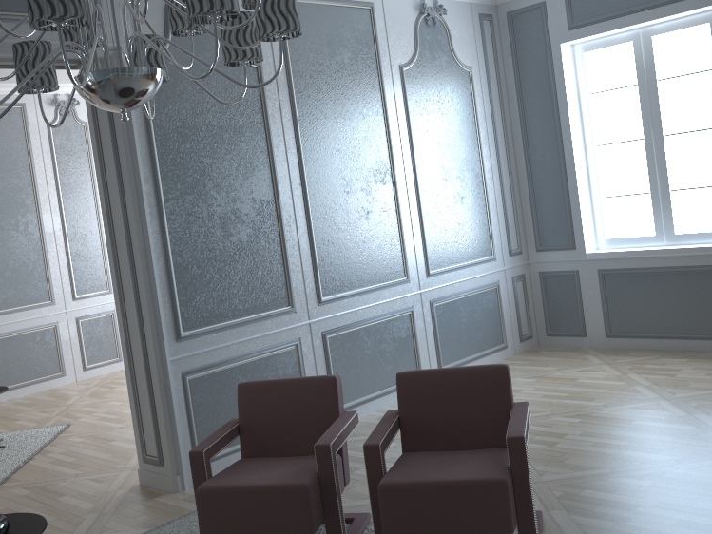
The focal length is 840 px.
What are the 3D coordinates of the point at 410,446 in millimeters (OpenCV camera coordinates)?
(213, 705, 3359)

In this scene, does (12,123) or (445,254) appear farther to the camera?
(12,123)

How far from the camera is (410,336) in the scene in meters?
5.57

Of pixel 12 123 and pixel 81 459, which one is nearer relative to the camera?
pixel 81 459

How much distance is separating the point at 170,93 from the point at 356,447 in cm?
213

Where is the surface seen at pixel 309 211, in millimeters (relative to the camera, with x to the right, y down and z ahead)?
(-274, -327, 4939)

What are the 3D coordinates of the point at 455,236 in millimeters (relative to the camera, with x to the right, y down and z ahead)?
(703, -219, 5963)

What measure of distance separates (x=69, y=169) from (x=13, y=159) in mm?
540

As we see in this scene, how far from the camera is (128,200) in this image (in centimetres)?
414

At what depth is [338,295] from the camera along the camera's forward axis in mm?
5101

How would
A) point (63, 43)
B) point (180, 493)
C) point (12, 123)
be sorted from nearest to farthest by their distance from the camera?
point (63, 43) < point (180, 493) < point (12, 123)

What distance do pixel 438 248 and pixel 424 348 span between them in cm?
70

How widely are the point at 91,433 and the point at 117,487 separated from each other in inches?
53.5

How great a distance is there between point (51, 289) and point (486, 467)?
5.65 meters

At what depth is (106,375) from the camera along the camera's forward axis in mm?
7857

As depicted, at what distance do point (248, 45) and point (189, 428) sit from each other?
244cm

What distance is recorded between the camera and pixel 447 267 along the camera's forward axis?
19.3ft

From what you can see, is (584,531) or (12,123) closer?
(584,531)

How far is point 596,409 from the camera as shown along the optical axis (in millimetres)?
4762

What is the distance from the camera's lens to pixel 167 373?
422cm

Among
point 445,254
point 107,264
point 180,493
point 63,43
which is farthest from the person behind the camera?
point 107,264

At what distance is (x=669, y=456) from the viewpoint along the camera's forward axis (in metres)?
3.87

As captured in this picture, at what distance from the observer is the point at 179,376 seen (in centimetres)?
427
